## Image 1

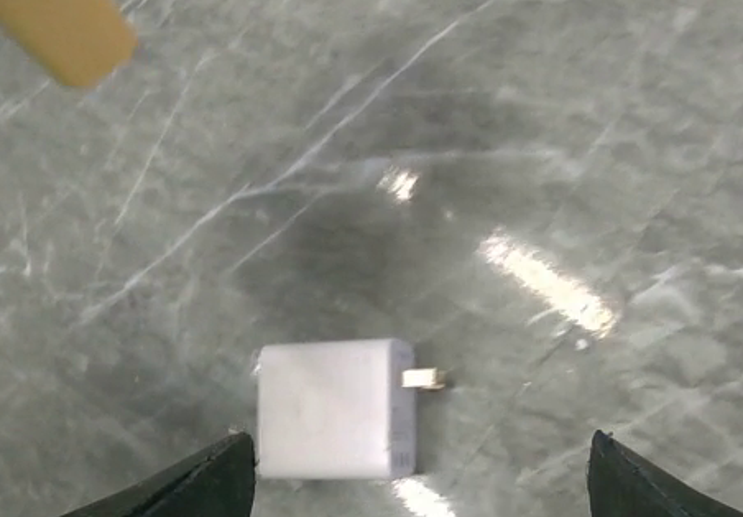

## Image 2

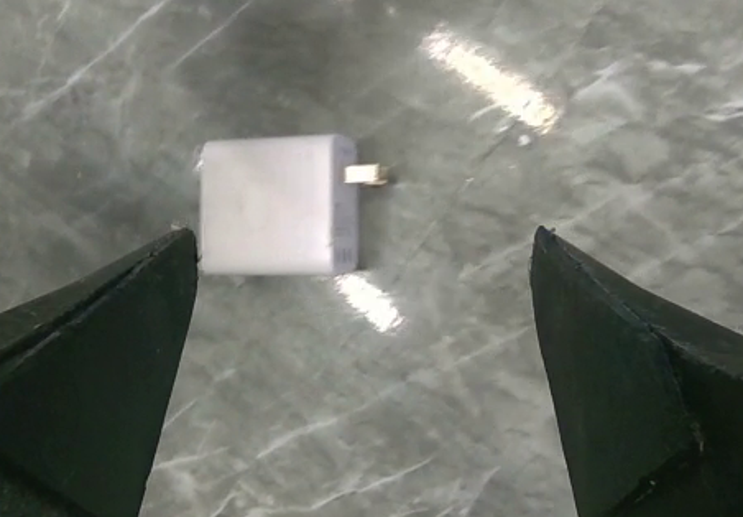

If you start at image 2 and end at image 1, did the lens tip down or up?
up
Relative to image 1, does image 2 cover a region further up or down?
down
